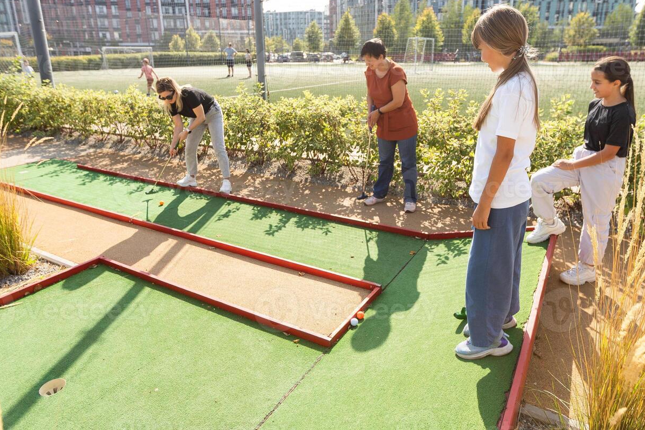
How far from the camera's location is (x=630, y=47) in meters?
13.3

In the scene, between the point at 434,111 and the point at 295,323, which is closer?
the point at 295,323

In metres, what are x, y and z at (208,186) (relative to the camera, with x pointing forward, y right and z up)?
(6.14, -1.60, 0.40)

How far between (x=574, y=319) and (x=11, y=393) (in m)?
3.56

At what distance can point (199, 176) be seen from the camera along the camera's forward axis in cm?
666

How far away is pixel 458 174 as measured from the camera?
504cm

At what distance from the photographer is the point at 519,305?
10.00ft

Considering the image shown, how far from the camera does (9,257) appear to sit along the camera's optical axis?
11.8 ft

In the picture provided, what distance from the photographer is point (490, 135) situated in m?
2.15

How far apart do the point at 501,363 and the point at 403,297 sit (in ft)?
2.98

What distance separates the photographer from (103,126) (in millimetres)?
8466

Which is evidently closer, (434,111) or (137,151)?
(434,111)

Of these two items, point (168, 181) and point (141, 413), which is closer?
point (141, 413)

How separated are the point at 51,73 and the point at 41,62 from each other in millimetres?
301

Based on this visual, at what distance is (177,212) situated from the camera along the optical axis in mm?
5207

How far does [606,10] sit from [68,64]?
59.7 metres

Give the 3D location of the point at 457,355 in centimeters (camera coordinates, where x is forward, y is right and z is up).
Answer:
(268, 80, -84)

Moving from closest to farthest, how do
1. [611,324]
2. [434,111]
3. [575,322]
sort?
[611,324]
[575,322]
[434,111]

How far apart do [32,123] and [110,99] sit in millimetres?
2228

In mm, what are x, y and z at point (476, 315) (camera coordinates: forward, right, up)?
(2488, 851, -557)

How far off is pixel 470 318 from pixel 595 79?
195 centimetres

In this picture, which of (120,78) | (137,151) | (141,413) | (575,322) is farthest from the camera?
(120,78)

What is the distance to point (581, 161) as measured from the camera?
3.26 metres
